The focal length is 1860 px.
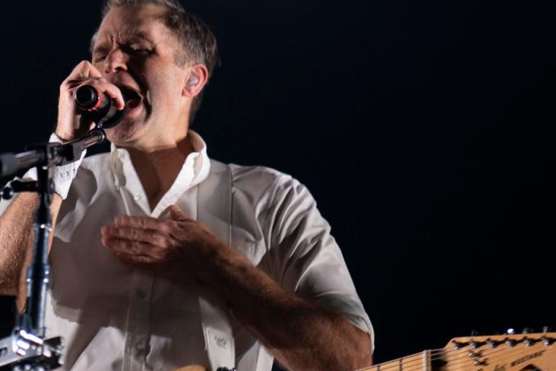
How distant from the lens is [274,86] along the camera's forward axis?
5.11 m

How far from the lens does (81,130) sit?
13.1 feet

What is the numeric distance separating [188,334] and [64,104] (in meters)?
0.61

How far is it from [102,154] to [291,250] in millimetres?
636

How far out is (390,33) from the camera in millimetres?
5199

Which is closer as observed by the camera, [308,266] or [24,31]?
[308,266]

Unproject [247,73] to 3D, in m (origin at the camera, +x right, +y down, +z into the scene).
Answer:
(-0.08, -0.31, 5.12)

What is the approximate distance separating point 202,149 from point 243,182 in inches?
6.1

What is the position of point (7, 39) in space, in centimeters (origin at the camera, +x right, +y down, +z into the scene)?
(-78, -42, 534)

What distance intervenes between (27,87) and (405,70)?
41.4 inches

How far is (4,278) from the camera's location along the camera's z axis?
14.5 feet

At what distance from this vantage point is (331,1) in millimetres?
5287

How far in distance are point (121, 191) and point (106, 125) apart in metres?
0.89

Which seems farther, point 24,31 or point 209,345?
point 24,31

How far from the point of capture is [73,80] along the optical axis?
177 inches

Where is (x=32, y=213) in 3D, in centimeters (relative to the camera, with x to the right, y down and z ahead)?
(-59, 7, 444)

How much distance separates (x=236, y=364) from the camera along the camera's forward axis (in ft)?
14.0

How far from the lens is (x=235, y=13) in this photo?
527 cm

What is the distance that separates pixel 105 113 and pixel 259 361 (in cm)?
78

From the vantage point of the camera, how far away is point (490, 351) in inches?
137
